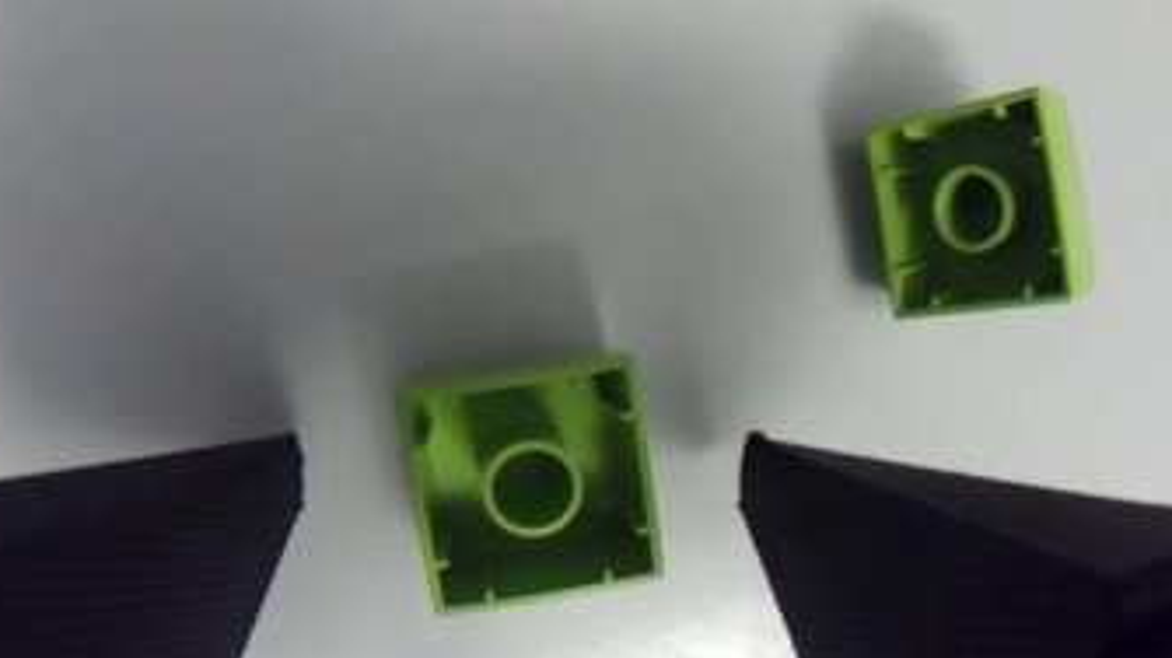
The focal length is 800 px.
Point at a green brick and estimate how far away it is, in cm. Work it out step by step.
Position in the image: (519, 435)
Edge pixels: (512, 370), (549, 594)
Apparent span = sqrt((549 - 512)**2 + (594 - 370)**2) = 227 px
Actual span ~ 3.2 cm
Depth = focal length * actual span / apparent span = 800 * 3.2 / 227 = 11.3 cm
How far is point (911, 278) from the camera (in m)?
0.119
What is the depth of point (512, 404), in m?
0.112
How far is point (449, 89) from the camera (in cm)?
12.5
